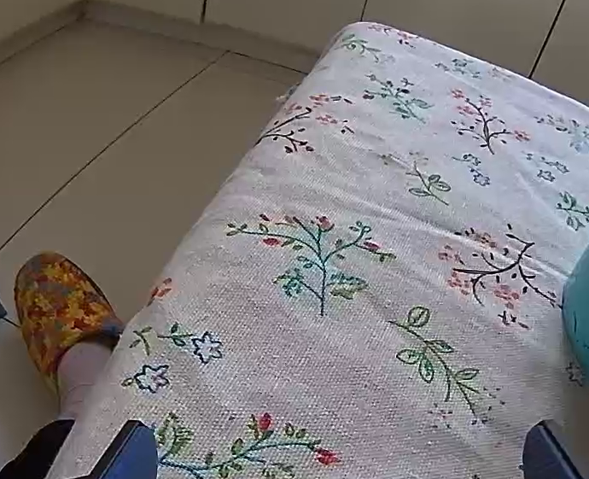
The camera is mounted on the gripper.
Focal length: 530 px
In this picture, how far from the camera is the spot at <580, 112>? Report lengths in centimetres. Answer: 32.9
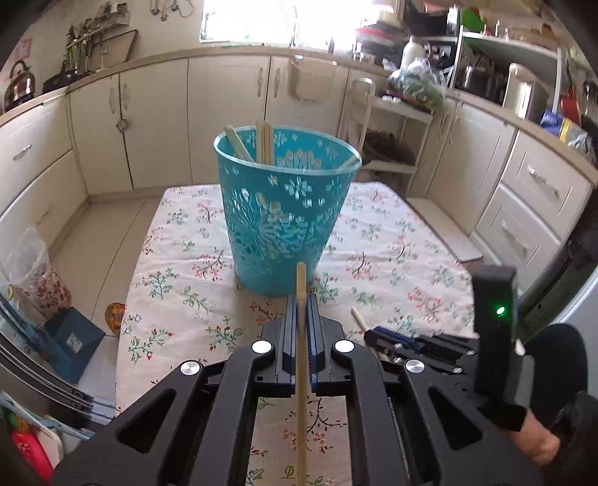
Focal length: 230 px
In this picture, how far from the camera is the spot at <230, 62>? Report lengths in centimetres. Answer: 75.3
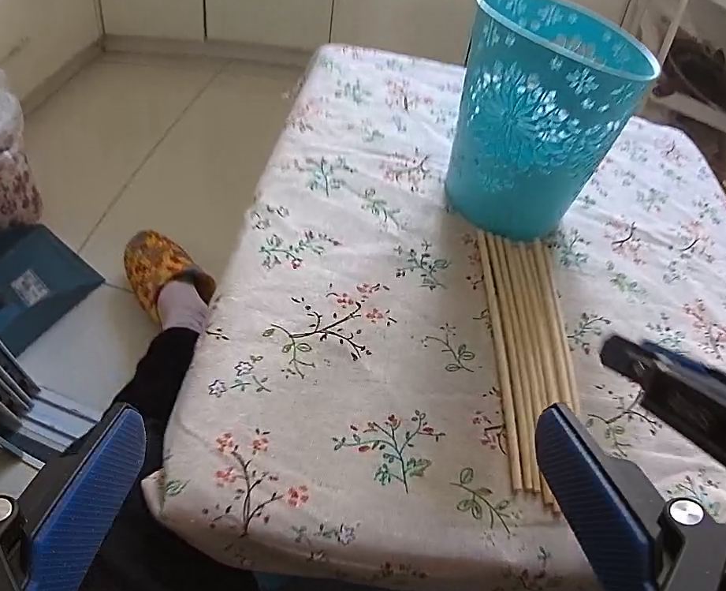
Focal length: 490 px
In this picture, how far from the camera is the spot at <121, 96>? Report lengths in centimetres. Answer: 115.2
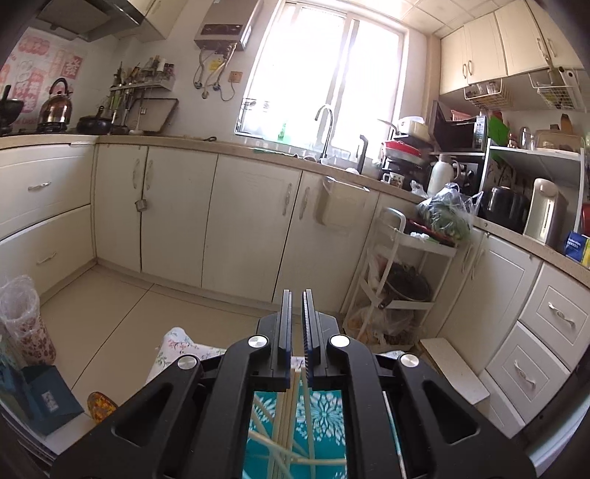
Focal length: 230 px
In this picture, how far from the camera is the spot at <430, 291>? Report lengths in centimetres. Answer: 96.7
